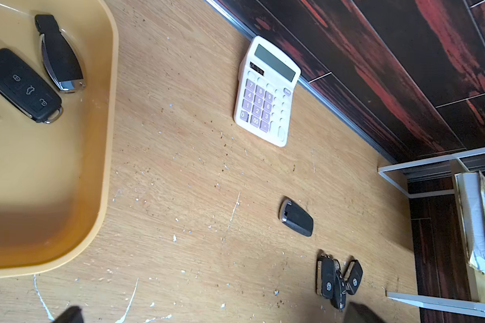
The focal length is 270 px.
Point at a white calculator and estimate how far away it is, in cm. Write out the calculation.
Pixel: (269, 73)
Edge pixels: (257, 135), (274, 46)
Apparent size = sqrt((274 - 257)^2 + (135 - 46)^2) = 91 px
Real size ≈ 15.2 cm
Depth = focal length * real size / apparent size = 270 * 15.2 / 91 = 45.1 cm
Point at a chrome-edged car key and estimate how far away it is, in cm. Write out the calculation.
Pixel: (61, 63)
Edge pixels: (42, 60), (70, 46)
Apparent size = sqrt((70 - 42)^2 + (60 - 46)^2) = 31 px
Real size ≈ 3.0 cm
Depth = focal length * real size / apparent size = 270 * 3.0 / 31 = 26.1 cm
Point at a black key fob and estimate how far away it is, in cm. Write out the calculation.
Pixel: (19, 83)
Edge pixels: (9, 100), (36, 72)
Apparent size = sqrt((36 - 9)^2 + (100 - 72)^2) = 39 px
Real size ≈ 3.5 cm
Depth = focal length * real size / apparent size = 270 * 3.5 / 39 = 24.2 cm
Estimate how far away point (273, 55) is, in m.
0.470
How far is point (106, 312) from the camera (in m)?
0.272
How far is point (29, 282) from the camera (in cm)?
23.9
